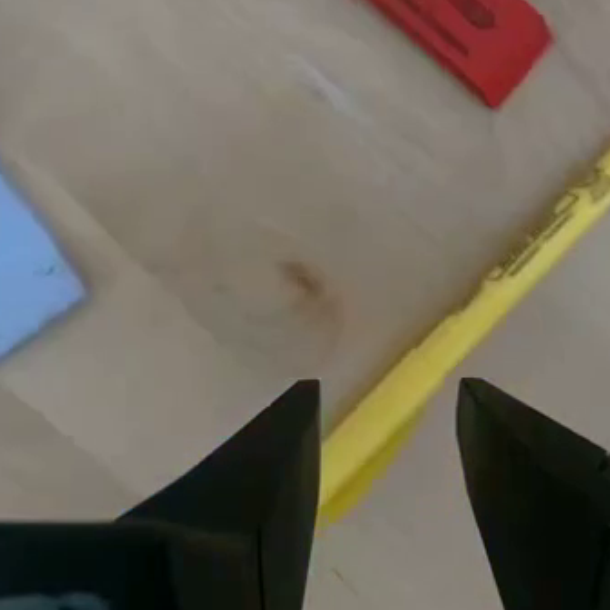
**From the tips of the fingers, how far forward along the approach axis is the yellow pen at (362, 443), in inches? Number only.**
1.5

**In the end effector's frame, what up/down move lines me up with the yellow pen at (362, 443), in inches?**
1.4 down

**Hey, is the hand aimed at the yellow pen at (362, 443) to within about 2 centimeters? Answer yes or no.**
No.

